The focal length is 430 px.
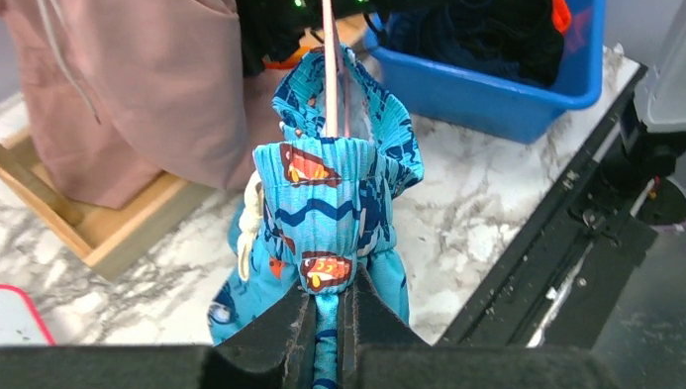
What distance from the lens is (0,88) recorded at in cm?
67.7

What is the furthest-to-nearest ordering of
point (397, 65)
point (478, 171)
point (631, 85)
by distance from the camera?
point (631, 85)
point (478, 171)
point (397, 65)

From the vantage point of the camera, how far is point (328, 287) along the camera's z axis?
0.107m

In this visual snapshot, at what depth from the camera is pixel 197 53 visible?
13.66 inches

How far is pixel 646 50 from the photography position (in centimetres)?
75.5

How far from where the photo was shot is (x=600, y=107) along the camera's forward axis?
0.683 metres

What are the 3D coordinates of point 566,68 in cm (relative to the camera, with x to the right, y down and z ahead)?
(34.1, -19.1, 64.7)

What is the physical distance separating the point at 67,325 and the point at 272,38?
0.411 metres

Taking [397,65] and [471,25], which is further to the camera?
[471,25]

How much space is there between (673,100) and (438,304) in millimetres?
344

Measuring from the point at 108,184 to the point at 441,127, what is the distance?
48.2cm

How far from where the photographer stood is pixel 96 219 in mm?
575

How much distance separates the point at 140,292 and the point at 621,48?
891 millimetres

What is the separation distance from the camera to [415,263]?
54.9 cm

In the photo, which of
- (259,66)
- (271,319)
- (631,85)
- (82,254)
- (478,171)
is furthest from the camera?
(631,85)

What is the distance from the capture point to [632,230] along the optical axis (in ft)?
1.864

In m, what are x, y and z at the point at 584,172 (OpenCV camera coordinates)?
(0.357, -0.032, 0.620)

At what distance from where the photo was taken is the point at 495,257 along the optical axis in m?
0.553

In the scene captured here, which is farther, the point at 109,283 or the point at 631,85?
the point at 631,85

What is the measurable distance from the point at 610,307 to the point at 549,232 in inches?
4.66

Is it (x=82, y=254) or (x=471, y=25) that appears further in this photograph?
(x=471, y=25)

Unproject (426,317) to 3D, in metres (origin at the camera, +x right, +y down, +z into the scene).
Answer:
(0.102, 0.150, 0.515)

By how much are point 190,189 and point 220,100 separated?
0.682 feet
